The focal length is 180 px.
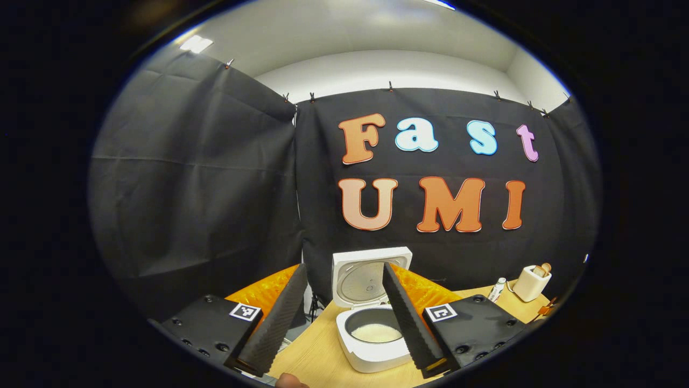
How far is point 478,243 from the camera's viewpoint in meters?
0.609

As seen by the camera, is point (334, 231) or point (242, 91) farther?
point (334, 231)

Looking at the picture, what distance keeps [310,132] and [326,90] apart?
35.7cm

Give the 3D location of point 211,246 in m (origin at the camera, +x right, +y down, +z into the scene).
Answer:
(-0.508, 0.224, 0.485)

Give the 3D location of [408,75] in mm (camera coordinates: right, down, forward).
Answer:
(406, -869, 793)

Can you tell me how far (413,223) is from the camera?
0.732 metres

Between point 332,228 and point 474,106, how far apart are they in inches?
44.75

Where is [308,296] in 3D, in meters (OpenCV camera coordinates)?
(-0.275, 0.867, 1.064)

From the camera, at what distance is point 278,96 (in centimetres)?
81.1

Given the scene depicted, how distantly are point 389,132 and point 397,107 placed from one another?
0.184 meters

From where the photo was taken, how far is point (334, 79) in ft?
3.049

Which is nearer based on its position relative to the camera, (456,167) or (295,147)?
(456,167)

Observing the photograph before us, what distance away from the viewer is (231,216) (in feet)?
1.932

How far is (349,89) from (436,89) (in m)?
0.524

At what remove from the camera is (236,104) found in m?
0.568

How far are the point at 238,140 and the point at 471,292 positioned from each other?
1.375 metres

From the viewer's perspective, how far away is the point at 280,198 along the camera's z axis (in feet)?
2.912

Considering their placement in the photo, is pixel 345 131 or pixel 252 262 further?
pixel 345 131

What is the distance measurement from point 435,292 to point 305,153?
38.81 inches

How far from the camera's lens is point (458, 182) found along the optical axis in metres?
0.667

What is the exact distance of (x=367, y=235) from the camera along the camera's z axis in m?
0.803
